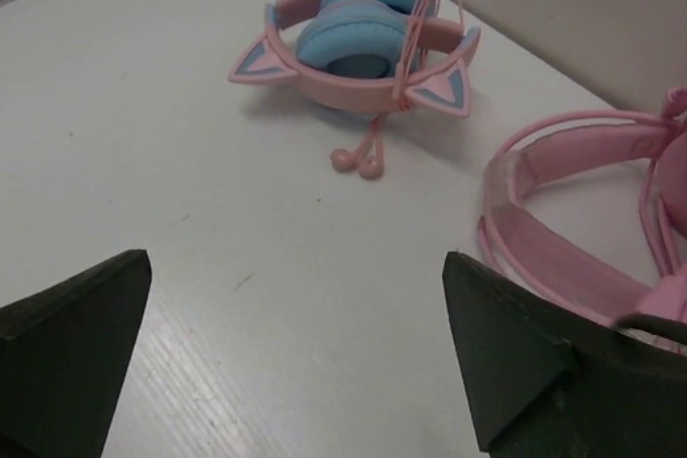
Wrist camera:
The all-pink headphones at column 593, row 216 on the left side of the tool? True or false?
false

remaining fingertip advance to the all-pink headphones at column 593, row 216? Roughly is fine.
14 cm from the fingertips.

